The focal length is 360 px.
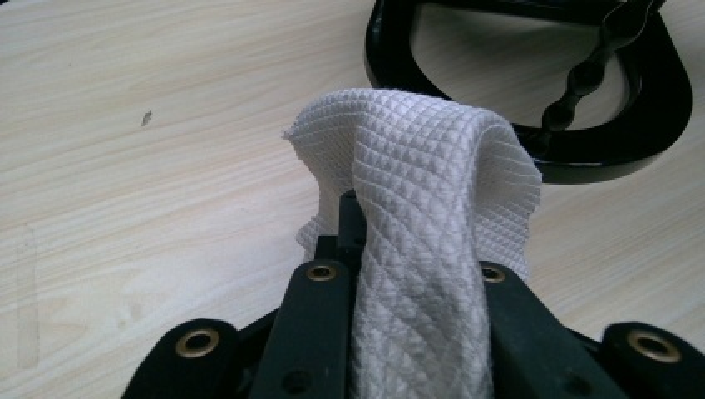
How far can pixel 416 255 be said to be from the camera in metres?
0.07

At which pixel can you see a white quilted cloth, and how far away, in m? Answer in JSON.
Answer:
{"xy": [424, 206], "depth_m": 0.075}

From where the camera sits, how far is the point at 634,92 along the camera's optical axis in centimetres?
28.6

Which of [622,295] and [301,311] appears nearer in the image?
[301,311]

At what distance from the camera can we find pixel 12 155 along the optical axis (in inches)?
9.84

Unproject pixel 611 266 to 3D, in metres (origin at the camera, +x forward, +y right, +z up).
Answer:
(0.217, 0.157, -0.041)

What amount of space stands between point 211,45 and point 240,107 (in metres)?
0.09

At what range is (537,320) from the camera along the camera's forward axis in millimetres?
67

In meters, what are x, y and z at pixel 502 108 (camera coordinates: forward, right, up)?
(0.287, 0.121, 0.073)

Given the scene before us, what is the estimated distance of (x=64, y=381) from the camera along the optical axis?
0.18 m

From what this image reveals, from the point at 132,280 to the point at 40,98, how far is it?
0.616 feet

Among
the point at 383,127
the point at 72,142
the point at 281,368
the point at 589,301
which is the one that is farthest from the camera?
the point at 72,142

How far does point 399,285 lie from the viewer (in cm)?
7.1

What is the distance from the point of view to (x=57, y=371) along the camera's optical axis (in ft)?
0.59

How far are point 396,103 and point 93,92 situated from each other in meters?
0.30

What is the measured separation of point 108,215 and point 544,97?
1.093 feet

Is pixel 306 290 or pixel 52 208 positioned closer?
pixel 306 290

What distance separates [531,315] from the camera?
68mm
